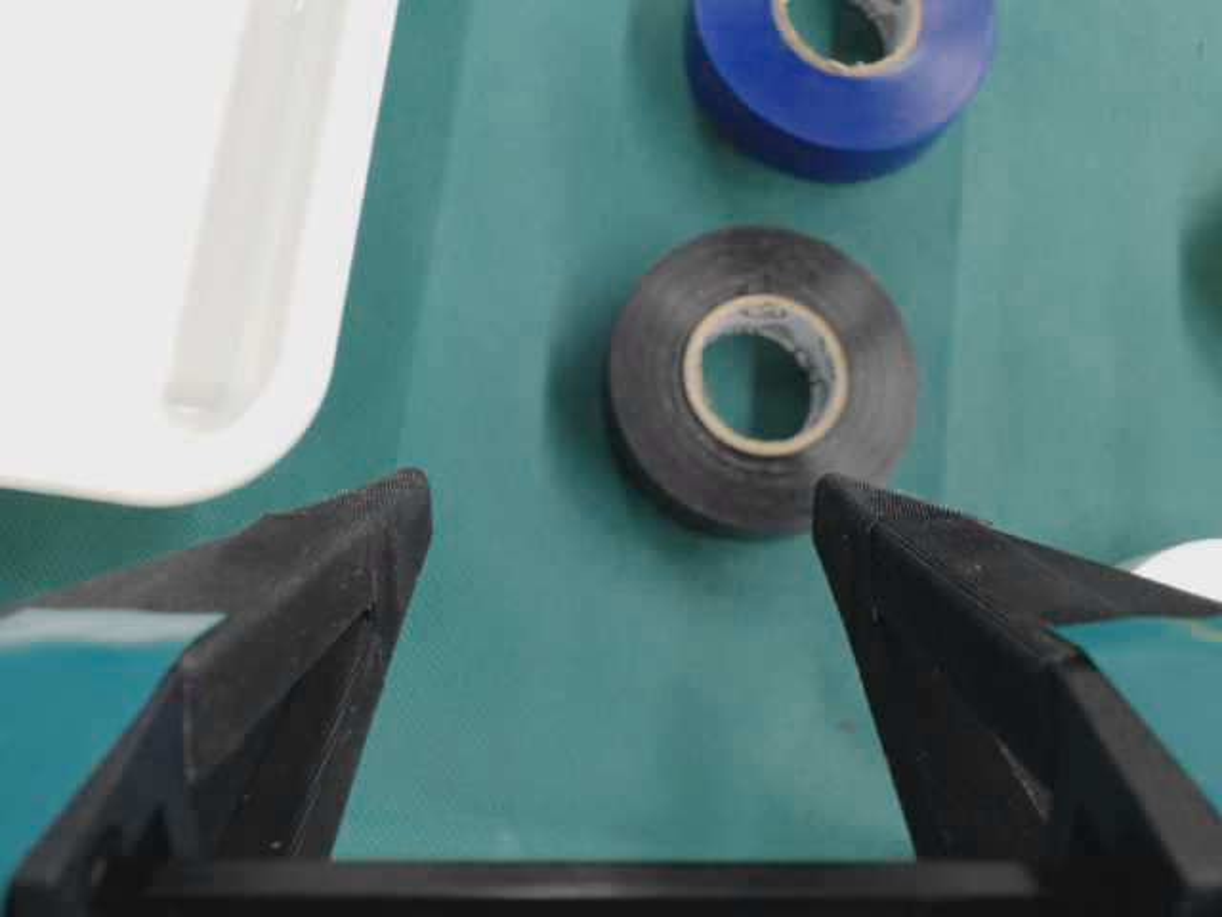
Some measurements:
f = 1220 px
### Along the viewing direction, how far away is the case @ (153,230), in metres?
0.276 m.

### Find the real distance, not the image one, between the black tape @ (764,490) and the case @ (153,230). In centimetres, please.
15.0 cm.

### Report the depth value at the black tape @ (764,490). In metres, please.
0.264 m.

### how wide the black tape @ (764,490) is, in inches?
2.7 in.

